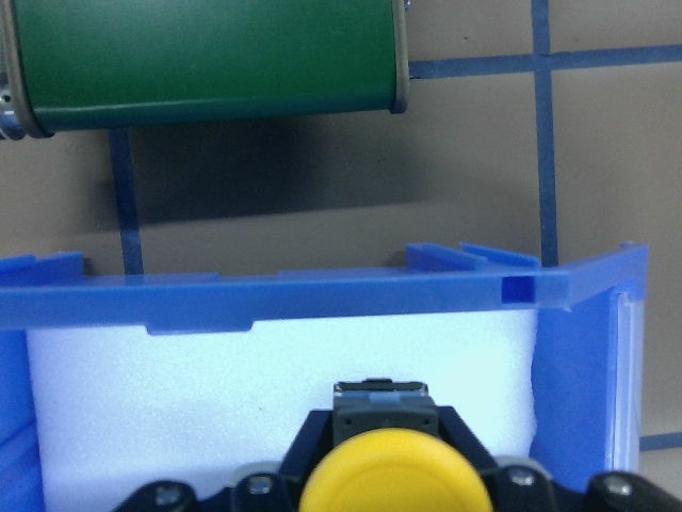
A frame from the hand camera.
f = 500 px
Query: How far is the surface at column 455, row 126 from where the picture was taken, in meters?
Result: The depth is 0.278 meters.
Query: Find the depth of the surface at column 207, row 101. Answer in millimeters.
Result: Maybe 201 millimeters.
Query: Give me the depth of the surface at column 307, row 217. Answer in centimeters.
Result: 27.7 centimeters from the camera.
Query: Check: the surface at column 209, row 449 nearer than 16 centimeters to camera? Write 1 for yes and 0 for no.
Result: 0
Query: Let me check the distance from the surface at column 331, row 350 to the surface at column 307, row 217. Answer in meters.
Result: Close to 0.075 meters.
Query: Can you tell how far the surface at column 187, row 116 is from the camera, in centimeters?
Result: Roughly 20.5 centimeters from the viewpoint.
